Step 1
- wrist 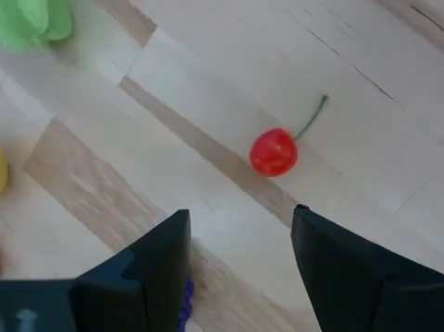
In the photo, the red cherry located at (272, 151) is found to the right of the gripper.
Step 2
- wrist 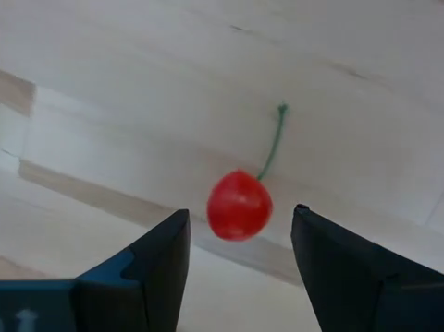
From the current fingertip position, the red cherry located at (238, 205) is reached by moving 0.000 meters left, 0.007 meters up and 0.000 meters back.
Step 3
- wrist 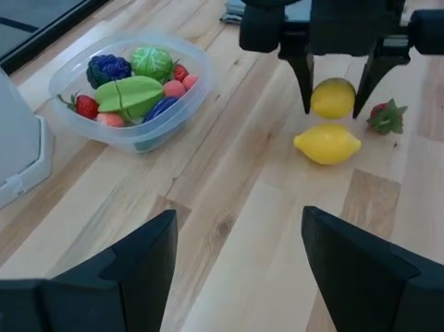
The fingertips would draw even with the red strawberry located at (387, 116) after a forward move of 0.230 meters.
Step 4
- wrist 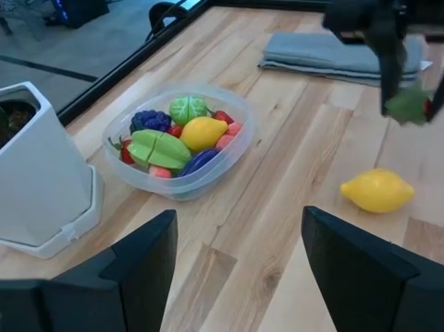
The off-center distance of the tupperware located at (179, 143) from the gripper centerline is 0.047 meters left.
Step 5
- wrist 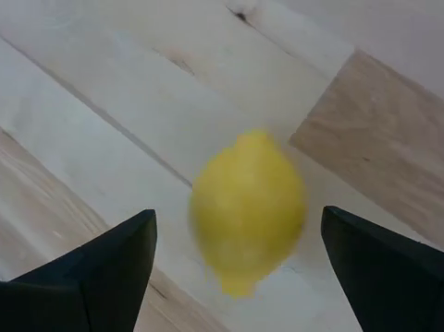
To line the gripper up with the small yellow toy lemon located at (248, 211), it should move 0.004 meters right and 0.003 meters up.
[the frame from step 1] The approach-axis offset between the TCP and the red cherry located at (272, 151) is 0.051 meters.
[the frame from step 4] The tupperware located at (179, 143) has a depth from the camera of 0.358 meters.
